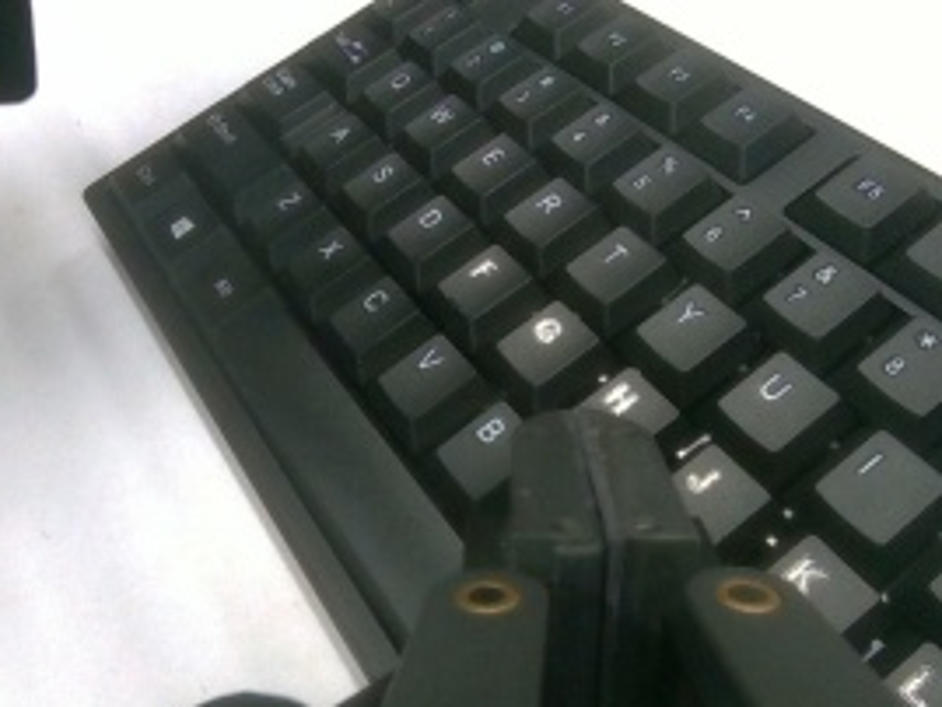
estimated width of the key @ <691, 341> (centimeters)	1.7
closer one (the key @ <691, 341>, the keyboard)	key
